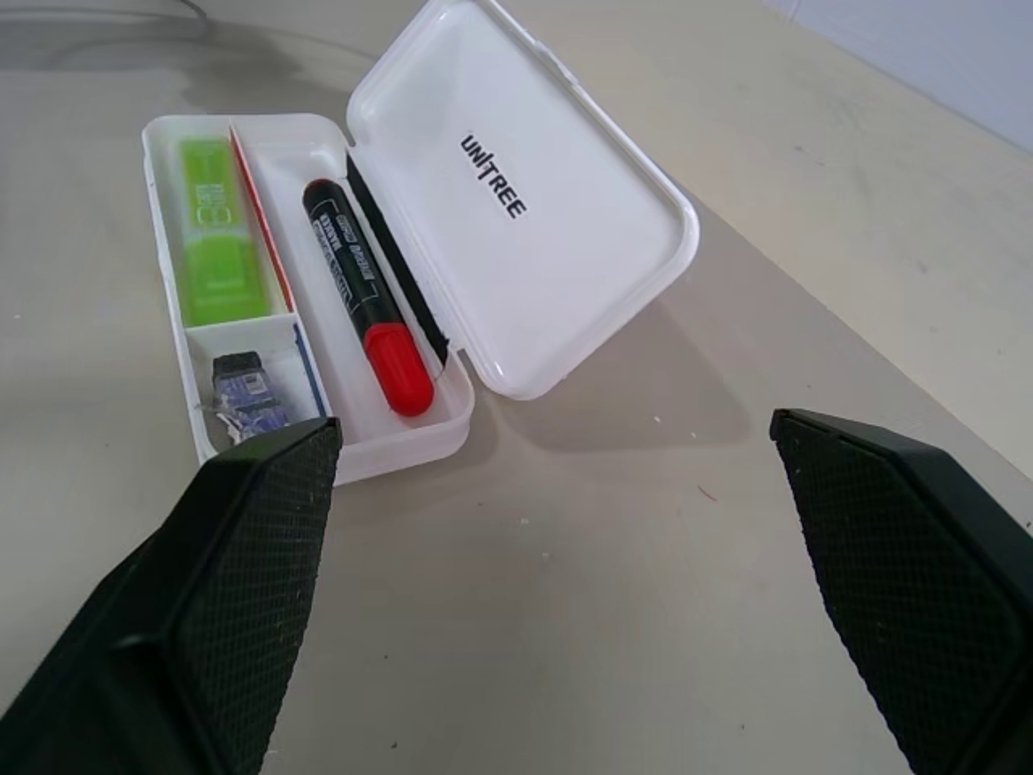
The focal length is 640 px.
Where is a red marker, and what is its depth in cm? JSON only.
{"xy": [389, 346], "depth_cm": 23.2}
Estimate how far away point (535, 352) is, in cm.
22.3
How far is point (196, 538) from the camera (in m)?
0.063
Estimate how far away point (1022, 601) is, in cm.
5.6
